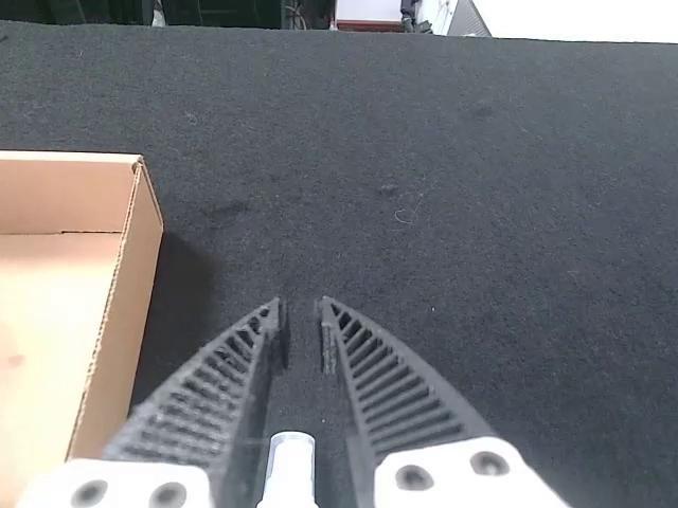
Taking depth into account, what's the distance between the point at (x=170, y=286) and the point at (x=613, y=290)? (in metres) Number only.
0.230
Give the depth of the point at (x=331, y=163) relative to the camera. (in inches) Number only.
11.7
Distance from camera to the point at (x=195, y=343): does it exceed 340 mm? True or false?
False.
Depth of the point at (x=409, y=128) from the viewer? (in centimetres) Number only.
32.3
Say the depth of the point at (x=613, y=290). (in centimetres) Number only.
25.5
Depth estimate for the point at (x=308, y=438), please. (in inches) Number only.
7.6
